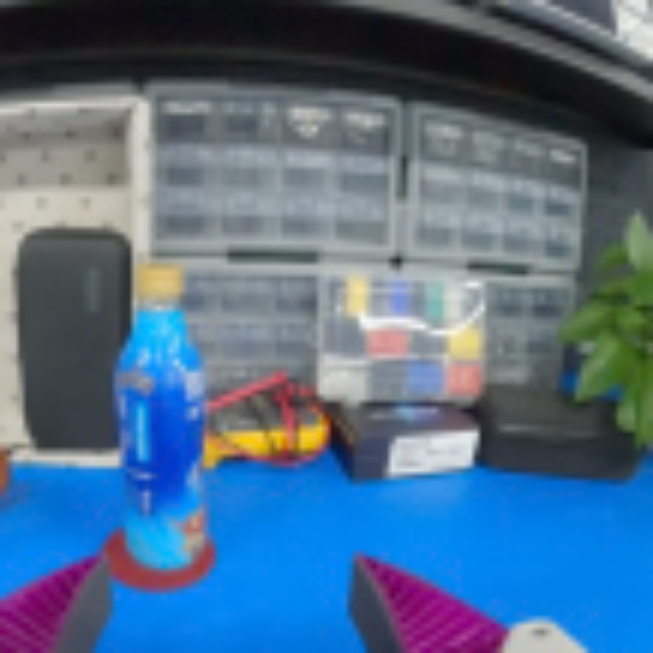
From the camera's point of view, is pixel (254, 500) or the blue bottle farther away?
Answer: pixel (254, 500)
